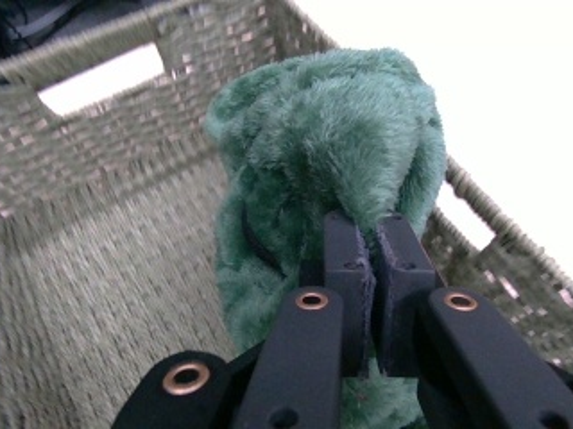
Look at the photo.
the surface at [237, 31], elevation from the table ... 8 centimeters
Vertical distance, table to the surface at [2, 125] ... 8 centimeters
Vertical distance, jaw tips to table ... 17 centimeters
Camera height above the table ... 28 centimeters
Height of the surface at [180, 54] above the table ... 8 centimeters
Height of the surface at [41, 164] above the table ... 4 centimeters
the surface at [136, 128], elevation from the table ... 4 centimeters
